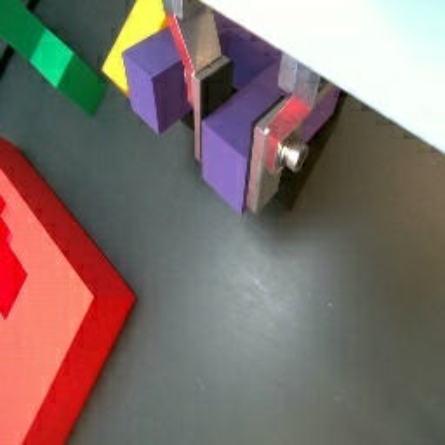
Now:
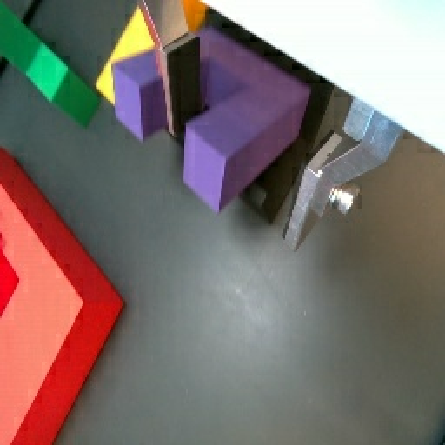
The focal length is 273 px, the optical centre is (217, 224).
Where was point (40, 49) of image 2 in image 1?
[44, 35]
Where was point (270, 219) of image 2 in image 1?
[290, 205]
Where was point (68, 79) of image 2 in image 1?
[74, 65]
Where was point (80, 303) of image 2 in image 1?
[91, 297]
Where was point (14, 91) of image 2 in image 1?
[19, 82]
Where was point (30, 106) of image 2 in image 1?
[35, 97]
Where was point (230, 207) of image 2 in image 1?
hidden
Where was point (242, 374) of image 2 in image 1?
[263, 370]
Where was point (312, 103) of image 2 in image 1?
hidden
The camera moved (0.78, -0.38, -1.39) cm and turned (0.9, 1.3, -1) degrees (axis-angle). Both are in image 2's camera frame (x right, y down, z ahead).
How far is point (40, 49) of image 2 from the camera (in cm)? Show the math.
In image 1: (44, 35)
Lens distortion: small, but non-square pixels can throw off triangulation
Depth ≈ 28.0 cm
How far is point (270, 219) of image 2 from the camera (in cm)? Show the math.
In image 1: (290, 205)
Lens distortion: small
Corrected for the turn = (290, 205) rotated by (-0.9, -1.3, 1) degrees = (284, 211)
Parallax in x = 284 - 270 = 14 px
Pixels from centre = 284 - 217 = 67 px
Depth = (focal length · move right - pixels from centre · move ahead) / parallax = (273 · 0.78 - 67 · (-1.39)) / 14 = (212.94 - (-93.13)) / 14 = 306.07 / 14 = 21.9 cm
